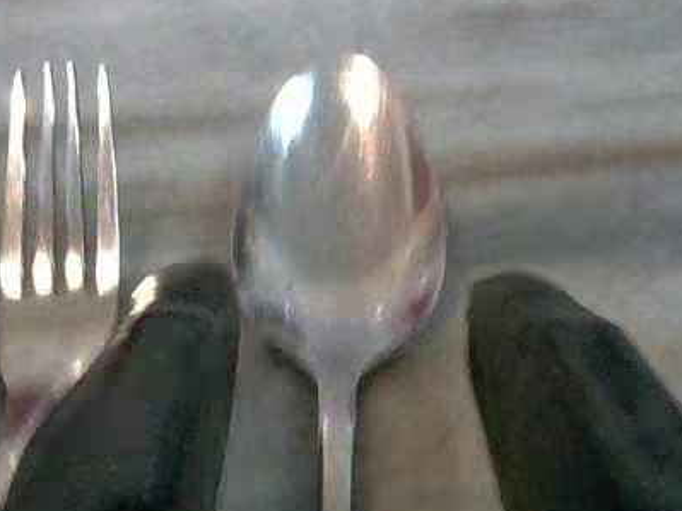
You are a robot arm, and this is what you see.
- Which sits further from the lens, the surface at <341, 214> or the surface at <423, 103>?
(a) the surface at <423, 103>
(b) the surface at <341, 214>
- a
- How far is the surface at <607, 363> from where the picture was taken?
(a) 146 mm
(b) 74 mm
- b
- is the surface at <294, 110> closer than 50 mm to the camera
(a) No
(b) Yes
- a
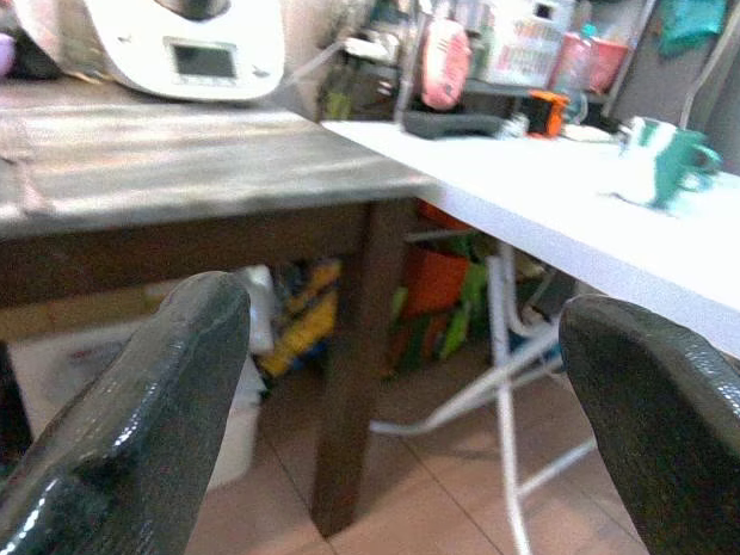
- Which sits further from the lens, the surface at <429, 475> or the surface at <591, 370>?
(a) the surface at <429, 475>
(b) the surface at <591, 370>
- a
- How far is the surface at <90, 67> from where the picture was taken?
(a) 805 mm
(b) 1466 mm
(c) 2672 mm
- a
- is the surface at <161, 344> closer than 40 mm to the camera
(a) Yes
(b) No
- b
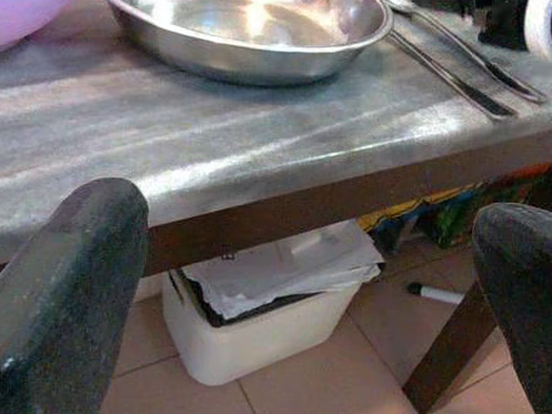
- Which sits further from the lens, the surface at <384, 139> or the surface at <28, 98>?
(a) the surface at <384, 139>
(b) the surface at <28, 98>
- a
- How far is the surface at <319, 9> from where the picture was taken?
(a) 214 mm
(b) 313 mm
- b
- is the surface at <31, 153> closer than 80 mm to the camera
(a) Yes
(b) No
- b
